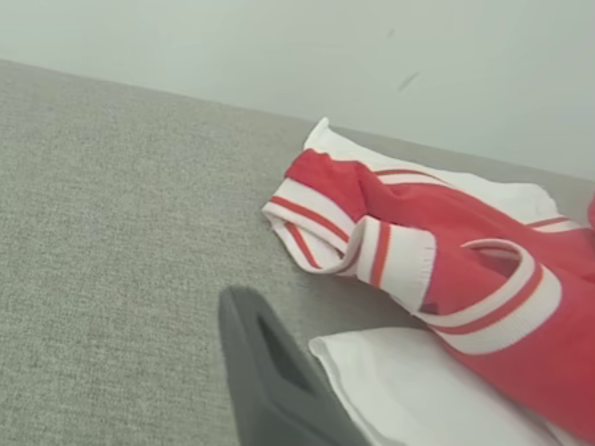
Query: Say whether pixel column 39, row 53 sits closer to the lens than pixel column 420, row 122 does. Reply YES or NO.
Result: YES
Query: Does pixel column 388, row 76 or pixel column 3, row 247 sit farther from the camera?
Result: It's pixel column 388, row 76.
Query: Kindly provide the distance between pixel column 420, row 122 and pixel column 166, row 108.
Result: I get 33.6 cm.
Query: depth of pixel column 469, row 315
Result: 23.0 cm, roughly.
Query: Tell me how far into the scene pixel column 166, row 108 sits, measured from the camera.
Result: It's about 39.9 cm away.
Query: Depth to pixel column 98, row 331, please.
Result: About 21.0 cm from the camera.
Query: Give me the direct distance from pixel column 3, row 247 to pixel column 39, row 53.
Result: ~39.2 cm
